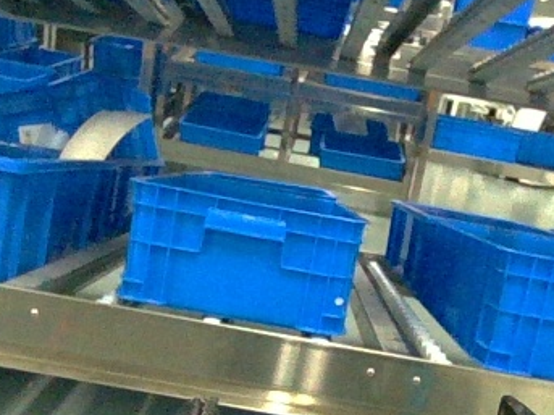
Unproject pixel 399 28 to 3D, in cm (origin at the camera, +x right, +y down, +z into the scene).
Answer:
(23.9, -34.9, 128.7)

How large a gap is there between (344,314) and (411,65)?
34.96 inches

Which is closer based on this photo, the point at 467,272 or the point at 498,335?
the point at 498,335

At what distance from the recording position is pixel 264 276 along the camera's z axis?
845 mm

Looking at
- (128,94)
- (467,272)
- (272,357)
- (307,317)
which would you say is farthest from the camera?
(128,94)

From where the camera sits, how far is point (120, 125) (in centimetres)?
122.4

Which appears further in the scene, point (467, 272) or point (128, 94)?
point (128, 94)

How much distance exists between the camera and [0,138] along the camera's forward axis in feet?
4.270

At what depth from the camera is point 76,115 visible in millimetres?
1292

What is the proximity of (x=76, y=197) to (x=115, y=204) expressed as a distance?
0.878ft

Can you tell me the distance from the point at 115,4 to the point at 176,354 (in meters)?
1.067

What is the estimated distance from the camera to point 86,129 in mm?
1229

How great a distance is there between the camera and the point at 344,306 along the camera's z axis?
847 millimetres

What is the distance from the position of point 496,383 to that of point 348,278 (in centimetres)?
22.7

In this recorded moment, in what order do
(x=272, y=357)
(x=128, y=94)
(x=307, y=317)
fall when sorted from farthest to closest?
1. (x=128, y=94)
2. (x=307, y=317)
3. (x=272, y=357)

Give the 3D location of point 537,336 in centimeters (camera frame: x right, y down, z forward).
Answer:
(33.2, 16.5, 80.6)

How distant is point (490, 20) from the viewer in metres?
0.977

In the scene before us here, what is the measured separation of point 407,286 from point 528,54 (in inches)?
19.77

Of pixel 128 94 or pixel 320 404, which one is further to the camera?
pixel 128 94

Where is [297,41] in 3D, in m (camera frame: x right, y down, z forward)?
(0.050, -0.395, 1.579)

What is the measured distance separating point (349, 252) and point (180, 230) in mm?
220

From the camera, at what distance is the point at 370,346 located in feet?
2.991

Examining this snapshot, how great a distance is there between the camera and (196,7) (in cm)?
148.3
